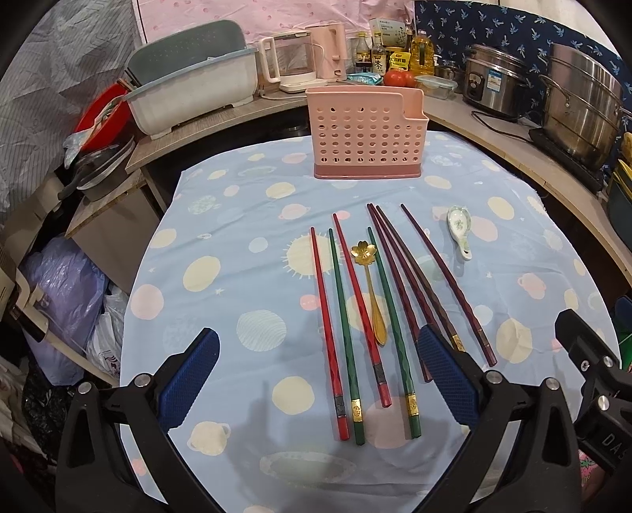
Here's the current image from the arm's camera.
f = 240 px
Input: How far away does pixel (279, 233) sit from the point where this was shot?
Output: It's about 30.9 cm away.
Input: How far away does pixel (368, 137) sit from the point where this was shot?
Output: It's about 33.0 cm away.
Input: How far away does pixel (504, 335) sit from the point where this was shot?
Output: It's about 18.5 cm away.
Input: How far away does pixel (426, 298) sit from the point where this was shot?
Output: It's about 23.0 cm away.
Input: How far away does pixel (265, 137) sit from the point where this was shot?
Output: It's about 71.6 cm away.
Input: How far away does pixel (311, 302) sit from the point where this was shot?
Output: It's about 24.1 cm away.
